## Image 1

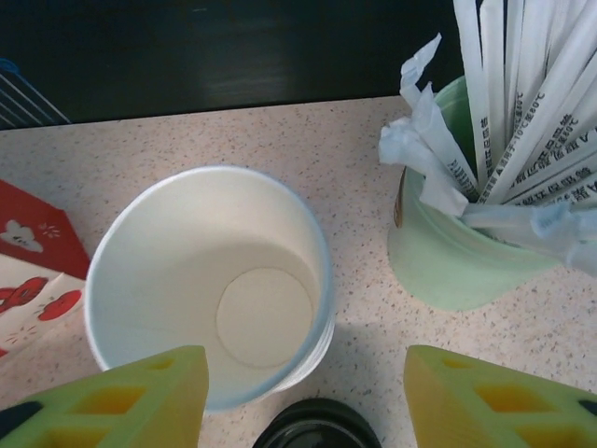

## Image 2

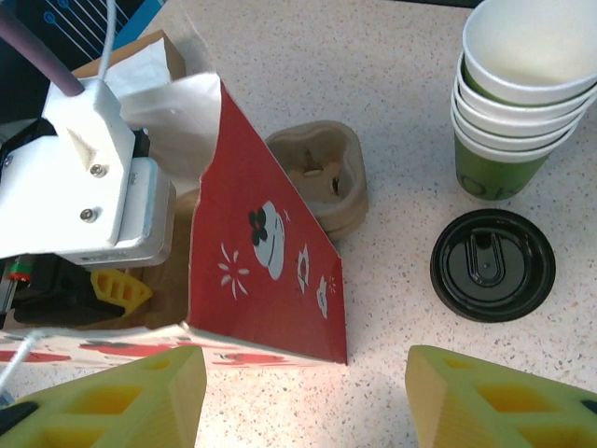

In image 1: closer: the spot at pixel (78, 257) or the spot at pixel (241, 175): spot at pixel (241, 175)
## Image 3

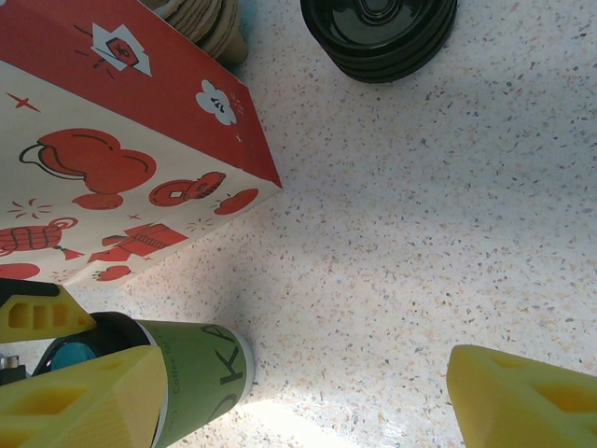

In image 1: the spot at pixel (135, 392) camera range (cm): 6.9
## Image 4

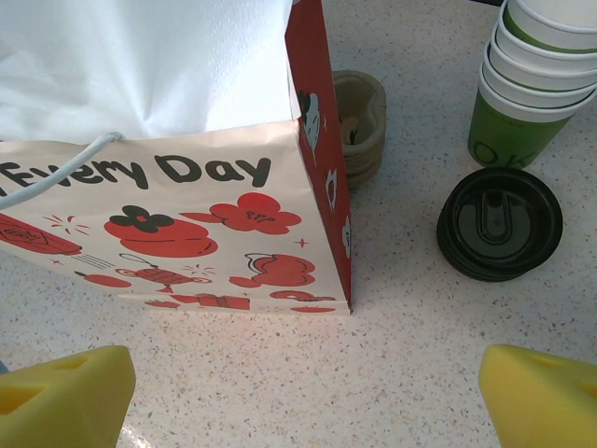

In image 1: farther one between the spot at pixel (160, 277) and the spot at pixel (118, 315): spot at pixel (160, 277)
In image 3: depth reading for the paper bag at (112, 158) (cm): 18.9
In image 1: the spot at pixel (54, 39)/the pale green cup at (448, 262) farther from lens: spot at pixel (54, 39)
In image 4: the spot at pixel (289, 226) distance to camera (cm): 17.1
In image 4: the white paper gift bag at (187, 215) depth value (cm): 16.8
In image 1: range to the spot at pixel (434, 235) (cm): 18.9
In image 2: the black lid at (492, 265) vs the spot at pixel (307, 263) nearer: spot at pixel (307, 263)
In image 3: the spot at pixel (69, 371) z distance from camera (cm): 7.6
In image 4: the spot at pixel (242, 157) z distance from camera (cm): 12.3
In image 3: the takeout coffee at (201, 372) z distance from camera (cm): 21.5
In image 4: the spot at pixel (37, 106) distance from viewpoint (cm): 13.1
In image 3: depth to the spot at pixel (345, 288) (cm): 25.1
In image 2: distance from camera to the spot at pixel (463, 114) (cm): 26.7
